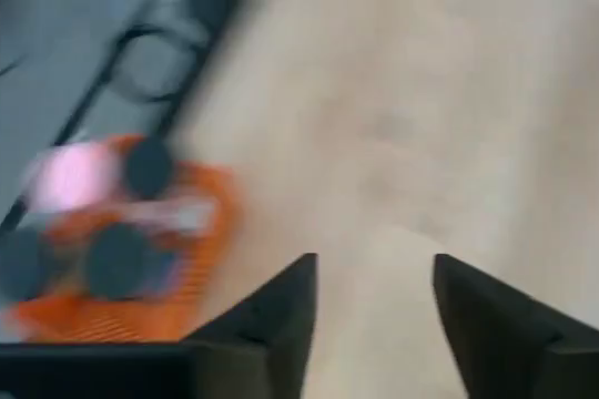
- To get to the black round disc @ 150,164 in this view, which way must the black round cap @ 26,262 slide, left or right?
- right
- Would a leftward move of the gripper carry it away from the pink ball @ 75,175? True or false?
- false
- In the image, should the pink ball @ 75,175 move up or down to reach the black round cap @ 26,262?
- down
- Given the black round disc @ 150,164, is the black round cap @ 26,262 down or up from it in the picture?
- down
